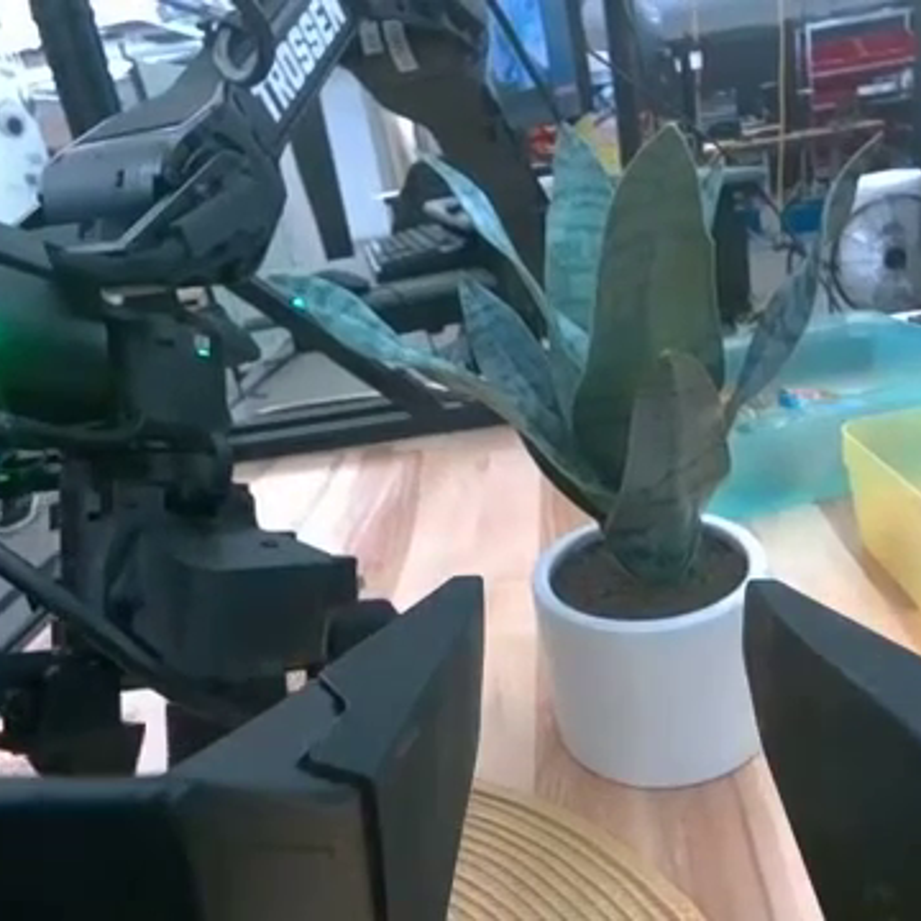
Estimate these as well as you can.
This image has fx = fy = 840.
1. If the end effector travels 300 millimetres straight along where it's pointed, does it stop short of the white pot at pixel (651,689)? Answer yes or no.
No
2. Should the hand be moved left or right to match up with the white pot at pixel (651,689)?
Should be right.
